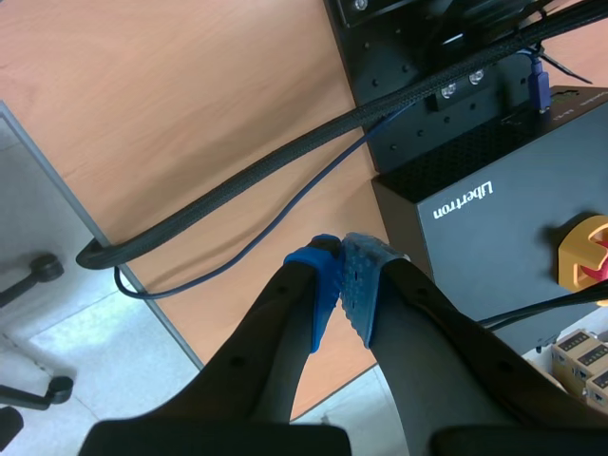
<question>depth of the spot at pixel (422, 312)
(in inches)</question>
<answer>3.3 in</answer>
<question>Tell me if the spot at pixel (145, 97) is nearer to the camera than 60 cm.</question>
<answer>Yes</answer>
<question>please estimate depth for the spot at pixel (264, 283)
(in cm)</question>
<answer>36.5 cm</answer>
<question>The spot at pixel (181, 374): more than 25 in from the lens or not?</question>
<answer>Yes</answer>
